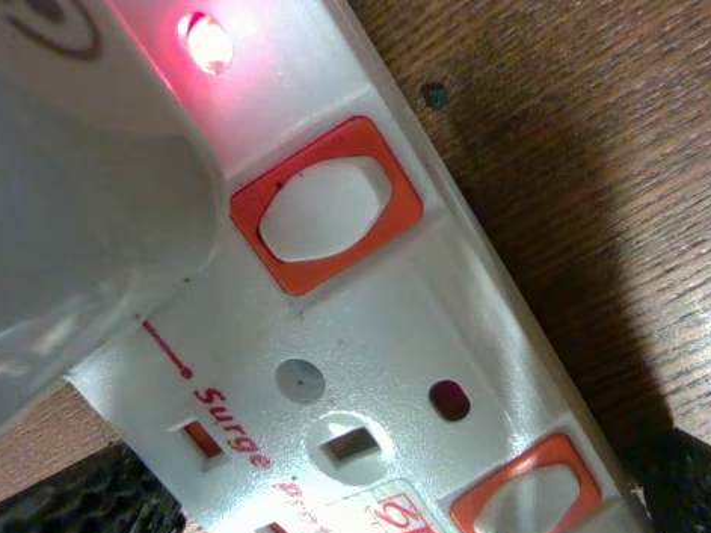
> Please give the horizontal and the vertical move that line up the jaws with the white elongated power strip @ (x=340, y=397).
Left: 1.1 centimetres / up: 2.6 centimetres
